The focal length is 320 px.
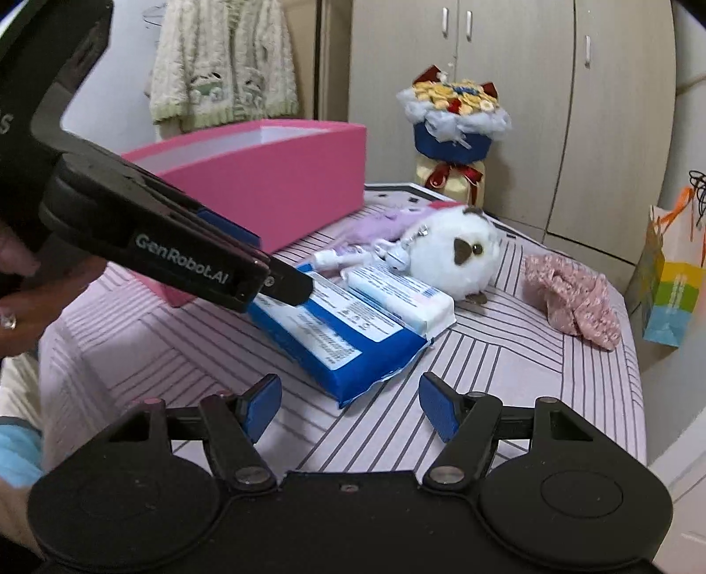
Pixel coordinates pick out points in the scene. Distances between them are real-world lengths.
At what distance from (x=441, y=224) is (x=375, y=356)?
11.8 cm

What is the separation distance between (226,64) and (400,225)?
1.004 metres

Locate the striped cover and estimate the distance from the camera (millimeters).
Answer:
(508, 375), 203 millimeters

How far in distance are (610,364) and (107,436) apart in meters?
0.321

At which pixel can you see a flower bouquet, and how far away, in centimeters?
(455, 115), 60.7 centimeters

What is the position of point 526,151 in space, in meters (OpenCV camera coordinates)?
(0.515, -0.450, 0.779)

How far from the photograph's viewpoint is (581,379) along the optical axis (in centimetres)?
19.9

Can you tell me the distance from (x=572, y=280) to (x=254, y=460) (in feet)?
0.943

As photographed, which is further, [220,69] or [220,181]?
[220,69]

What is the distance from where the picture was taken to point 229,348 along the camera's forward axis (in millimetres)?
213

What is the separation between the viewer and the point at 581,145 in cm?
67.8

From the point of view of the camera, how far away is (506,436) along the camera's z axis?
85mm

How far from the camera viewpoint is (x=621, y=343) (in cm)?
23.3

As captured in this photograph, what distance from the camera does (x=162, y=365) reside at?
0.635ft

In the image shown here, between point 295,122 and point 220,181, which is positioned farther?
point 295,122

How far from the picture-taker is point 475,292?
0.794 feet

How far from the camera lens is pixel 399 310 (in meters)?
0.231

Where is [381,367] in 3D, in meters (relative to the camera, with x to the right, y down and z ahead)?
(0.019, 0.035, 0.187)

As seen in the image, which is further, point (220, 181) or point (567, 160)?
point (567, 160)

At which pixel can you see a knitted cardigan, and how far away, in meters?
(221, 62), 0.807 meters

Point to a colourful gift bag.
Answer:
[671, 283]
